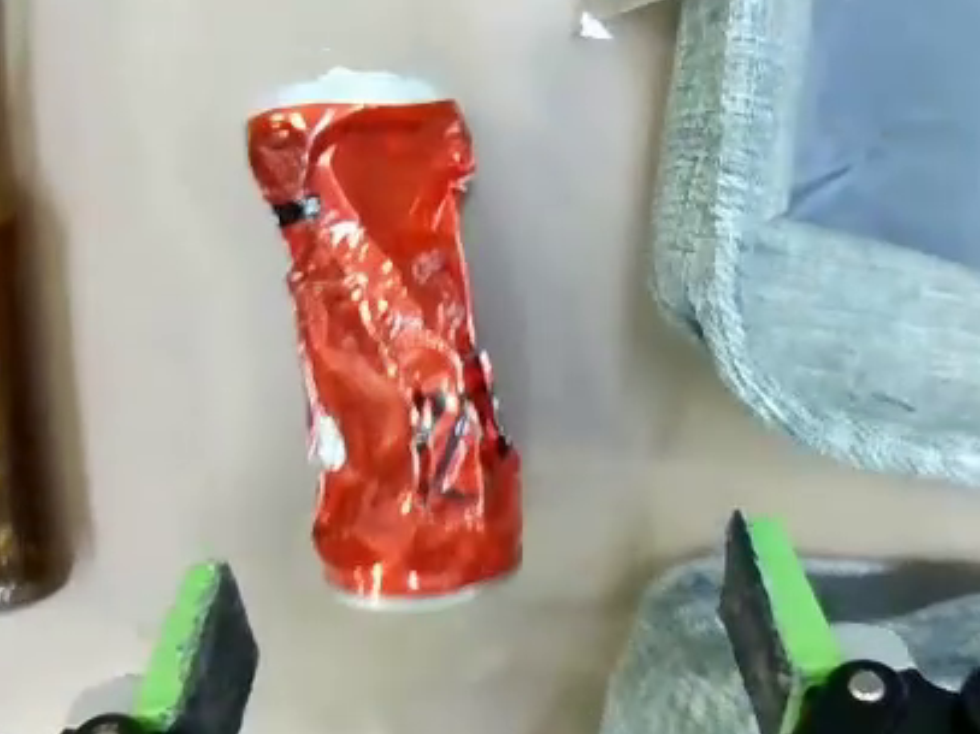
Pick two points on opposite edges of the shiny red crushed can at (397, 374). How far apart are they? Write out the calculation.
Actual span ≈ 12.4 cm
Edges: (347, 74), (436, 603)
Span in pixels = √((436 - 347)² + (603 - 74)²) = 536 px
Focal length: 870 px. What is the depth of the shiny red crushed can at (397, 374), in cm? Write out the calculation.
Depth = focal length × actual span / span in pixels = 870 × 12.4 / 536 = 20.1 cm
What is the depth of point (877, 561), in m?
0.240
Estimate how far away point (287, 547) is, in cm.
25.3
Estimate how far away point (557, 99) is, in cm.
23.3
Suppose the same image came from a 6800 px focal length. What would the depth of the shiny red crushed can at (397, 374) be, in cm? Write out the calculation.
Depth = focal length × actual span / span in pixels = 6800 × 12.4 / 536 = 157.3 cm
